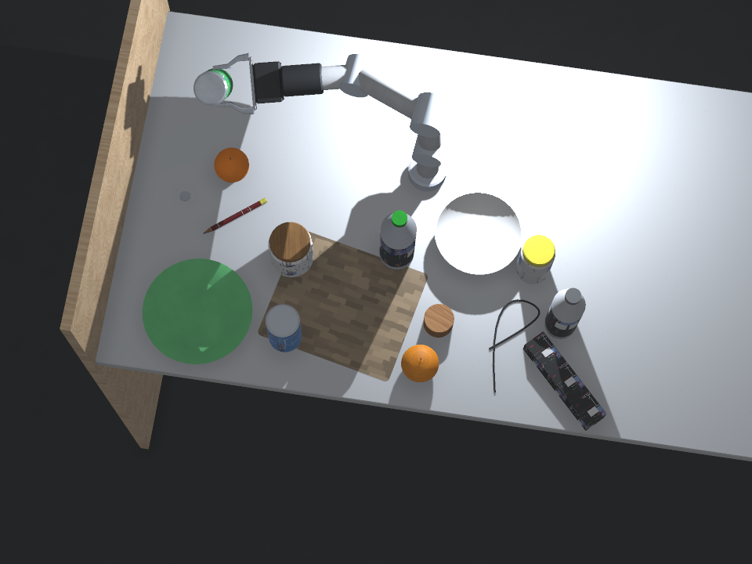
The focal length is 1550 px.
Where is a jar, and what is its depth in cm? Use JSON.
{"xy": [536, 259], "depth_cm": 301.6}
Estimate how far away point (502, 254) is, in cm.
313.2
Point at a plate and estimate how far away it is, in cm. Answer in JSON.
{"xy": [197, 311], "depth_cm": 310.0}
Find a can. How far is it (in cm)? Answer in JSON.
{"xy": [283, 327], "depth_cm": 297.0}
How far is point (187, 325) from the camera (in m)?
3.091
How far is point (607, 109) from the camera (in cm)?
324.6
